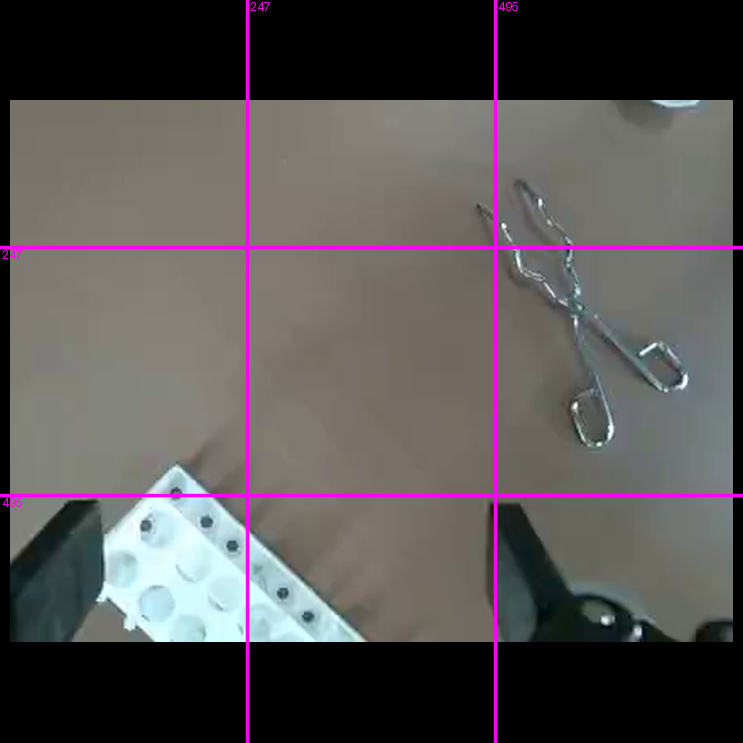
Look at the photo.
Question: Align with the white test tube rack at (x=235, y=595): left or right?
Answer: In this image, the white test tube rack at (x=235, y=595) sits on the gripper's left.

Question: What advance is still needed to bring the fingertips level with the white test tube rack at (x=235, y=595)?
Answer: Looking down the gripper's axis, the fingertips are behind the white test tube rack at (x=235, y=595) by 25.0 centimeters.

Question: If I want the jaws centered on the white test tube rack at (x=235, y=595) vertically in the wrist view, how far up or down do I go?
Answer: The vertical component of the white test tube rack at (x=235, y=595)'s offset from the gripper axis, in the wrist image, is 17.6 centimeters down.

